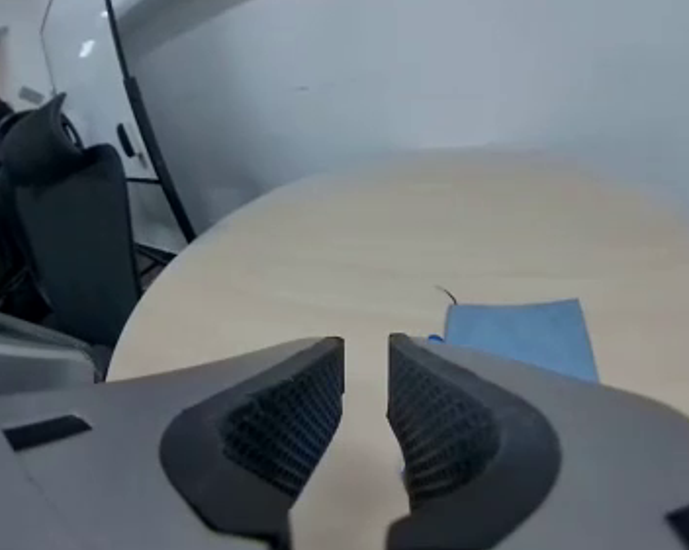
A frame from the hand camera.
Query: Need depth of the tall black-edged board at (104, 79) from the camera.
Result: Somewhere near 68.7 centimeters.
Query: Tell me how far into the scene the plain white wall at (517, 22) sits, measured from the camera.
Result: It's about 49.9 centimeters away.
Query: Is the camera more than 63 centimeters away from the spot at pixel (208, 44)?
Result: yes
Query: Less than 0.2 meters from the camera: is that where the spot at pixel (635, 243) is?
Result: no
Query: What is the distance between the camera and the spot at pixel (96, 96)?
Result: Maybe 77.6 centimeters.
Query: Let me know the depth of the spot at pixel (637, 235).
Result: I'd say 34.6 centimeters.
